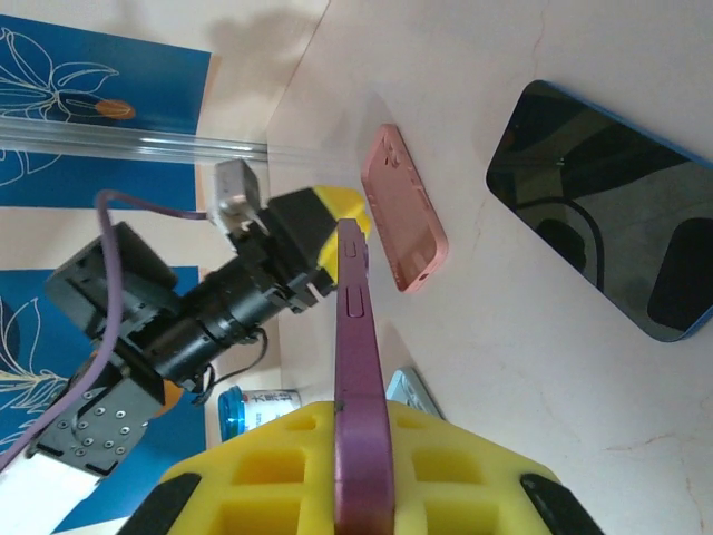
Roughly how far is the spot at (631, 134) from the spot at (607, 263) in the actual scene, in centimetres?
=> ~6.1 centimetres
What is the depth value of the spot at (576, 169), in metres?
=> 0.224 metres, roughly.
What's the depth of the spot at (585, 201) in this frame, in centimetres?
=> It's roughly 22.1 centimetres from the lens.
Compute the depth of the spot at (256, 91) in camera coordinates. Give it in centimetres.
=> Roughly 72.2 centimetres.
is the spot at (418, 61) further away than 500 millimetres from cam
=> no
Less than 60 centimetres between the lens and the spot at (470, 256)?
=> yes
